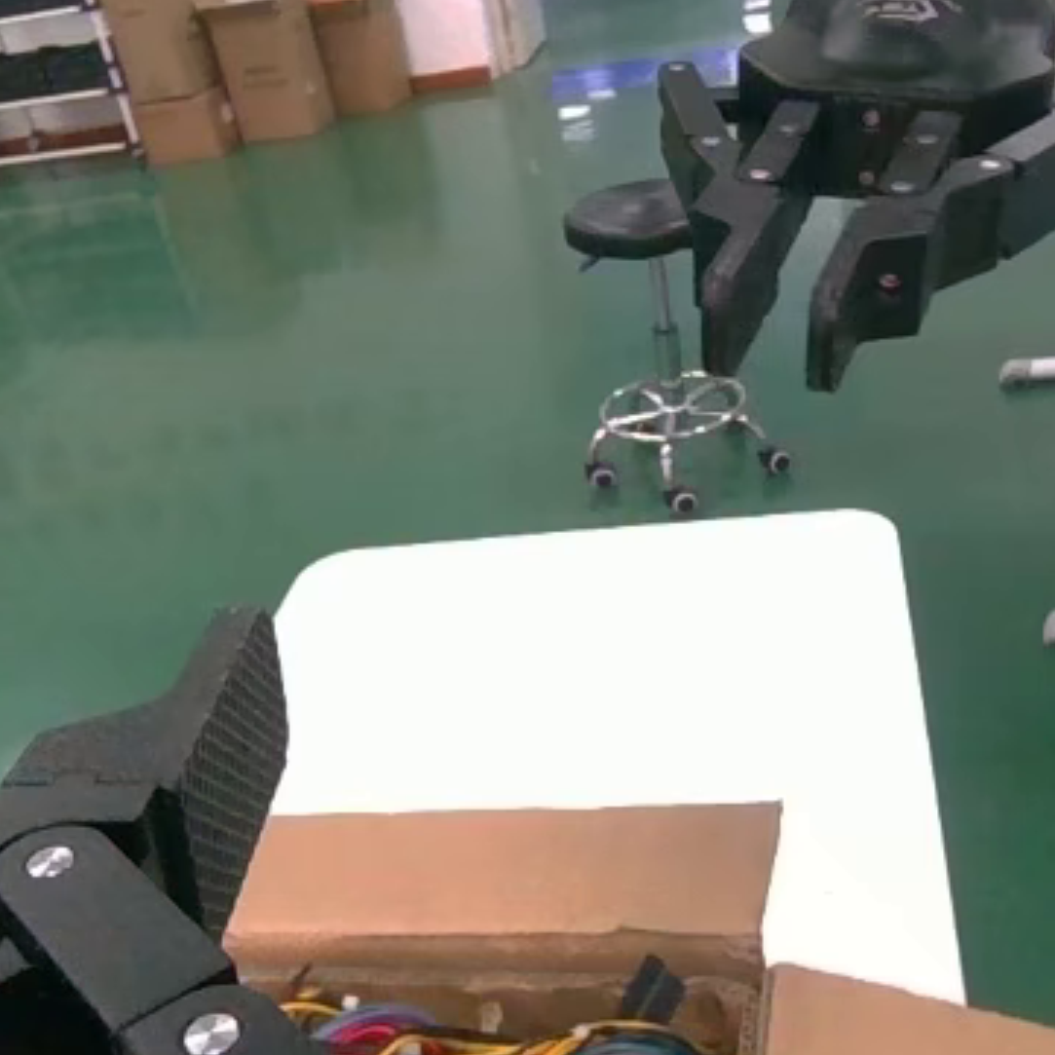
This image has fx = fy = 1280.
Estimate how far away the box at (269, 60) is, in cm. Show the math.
Physical span ≈ 41.5 cm
Endpoints: (222, 77), (316, 45)
Apparent span = sqrt((316 - 222)^2 + (77 - 45)^2) = 99 px
Distance from the camera = focal length * physical span / apparent span = 1280 * 41.5 / 99 = 536.6 cm
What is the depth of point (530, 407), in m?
3.02
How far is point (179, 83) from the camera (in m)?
5.19
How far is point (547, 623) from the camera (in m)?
1.09
